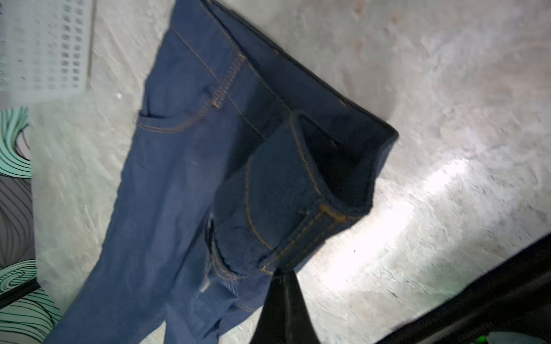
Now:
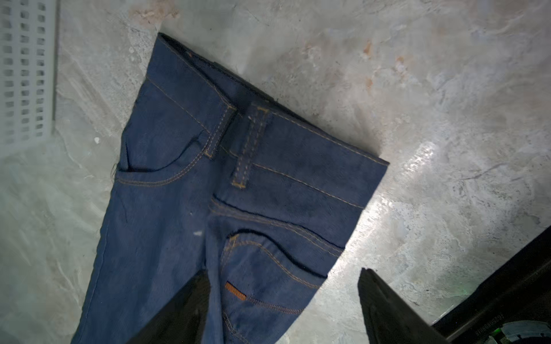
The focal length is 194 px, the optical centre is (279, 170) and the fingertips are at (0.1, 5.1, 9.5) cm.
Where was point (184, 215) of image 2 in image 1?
[189, 164]
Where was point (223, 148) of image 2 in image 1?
[230, 99]
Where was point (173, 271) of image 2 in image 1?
[176, 219]
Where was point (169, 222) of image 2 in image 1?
[176, 169]
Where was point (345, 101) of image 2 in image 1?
[333, 66]
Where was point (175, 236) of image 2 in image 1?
[180, 183]
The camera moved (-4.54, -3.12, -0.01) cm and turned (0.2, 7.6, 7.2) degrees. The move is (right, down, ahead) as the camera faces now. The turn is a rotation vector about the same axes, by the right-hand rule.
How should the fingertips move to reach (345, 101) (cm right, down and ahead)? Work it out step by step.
Match in image 1: (333, 66)
Lens distortion: small
Corrected for the turn = (333, 66) rotated by (-0.2, -7.6, -7.2) degrees = (293, 65)
Parallax in x = 293 - 345 = -52 px
Pixels from centre = 293 - 279 = 14 px
Depth = (focal length * move right - pixels from centre * move ahead) / parallax = (194 * (-4.54) - 14 * (-0.01)) / (-52) = (-880.76 - (-0.14)) / (-52) = -880.62 / (-52) = 16.9 cm
Right of the camera: about 5.7 cm
Down from the camera: about -5.6 cm
Offset = (right, down, depth) - fingertips = (5.7, -5.6, 16.9) - (0.1, 5.1, 9.5) = (5.6, -10.7, 7.4) cm
Would the fingertips close on that exact spot? no
